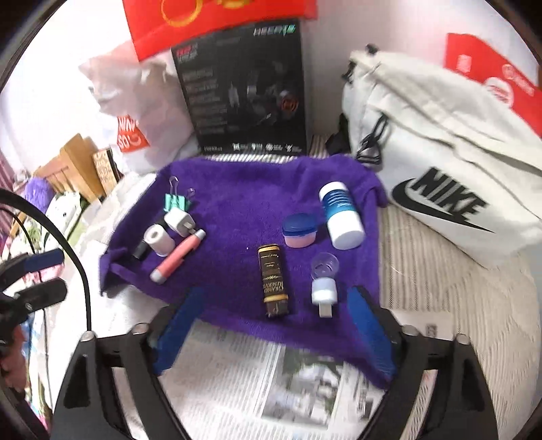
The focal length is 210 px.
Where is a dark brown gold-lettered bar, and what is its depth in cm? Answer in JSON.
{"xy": [273, 281], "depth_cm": 19.7}
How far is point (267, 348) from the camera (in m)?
0.171
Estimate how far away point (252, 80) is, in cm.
24.8
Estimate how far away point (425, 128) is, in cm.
16.5
